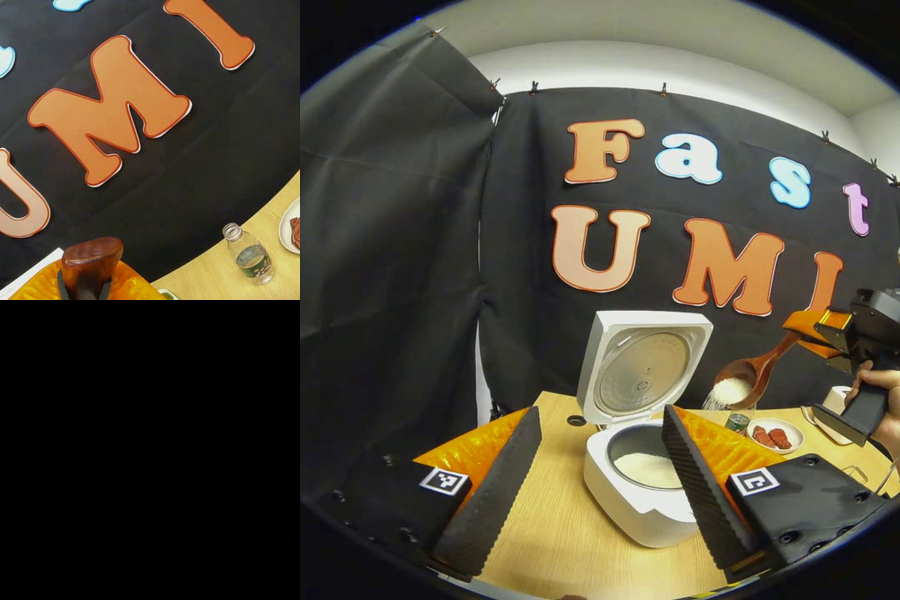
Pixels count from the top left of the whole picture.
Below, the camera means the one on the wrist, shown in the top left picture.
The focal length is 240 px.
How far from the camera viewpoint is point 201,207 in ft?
2.160

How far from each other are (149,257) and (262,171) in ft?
1.508

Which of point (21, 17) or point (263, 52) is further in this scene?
point (263, 52)

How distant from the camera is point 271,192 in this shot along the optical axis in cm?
67.8

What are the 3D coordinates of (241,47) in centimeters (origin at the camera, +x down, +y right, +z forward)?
(-33.5, 29.8, 60.1)

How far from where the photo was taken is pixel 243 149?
2.113 ft

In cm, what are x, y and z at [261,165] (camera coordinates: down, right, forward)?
(5.1, 34.8, 65.8)

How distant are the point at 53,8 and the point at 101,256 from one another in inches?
28.38

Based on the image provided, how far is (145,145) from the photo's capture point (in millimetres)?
610

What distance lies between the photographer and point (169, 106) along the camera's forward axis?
0.599 m

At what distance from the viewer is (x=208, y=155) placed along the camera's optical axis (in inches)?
24.98

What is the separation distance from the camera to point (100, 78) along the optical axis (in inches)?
22.27

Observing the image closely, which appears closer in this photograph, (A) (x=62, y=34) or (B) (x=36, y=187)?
(A) (x=62, y=34)

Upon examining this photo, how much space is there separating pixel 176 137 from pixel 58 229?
18.10 inches

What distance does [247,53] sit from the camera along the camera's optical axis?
60.5 centimetres

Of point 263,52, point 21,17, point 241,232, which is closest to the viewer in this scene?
point 241,232

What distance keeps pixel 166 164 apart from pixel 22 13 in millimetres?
665

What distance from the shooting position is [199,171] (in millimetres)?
639

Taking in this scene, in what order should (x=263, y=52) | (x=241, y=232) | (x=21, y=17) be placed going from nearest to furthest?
(x=241, y=232) < (x=21, y=17) < (x=263, y=52)

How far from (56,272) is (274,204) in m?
0.670

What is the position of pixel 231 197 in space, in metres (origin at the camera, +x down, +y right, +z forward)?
(0.156, 0.253, 0.664)

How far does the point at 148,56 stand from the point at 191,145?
28.8 cm

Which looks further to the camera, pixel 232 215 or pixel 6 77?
pixel 232 215
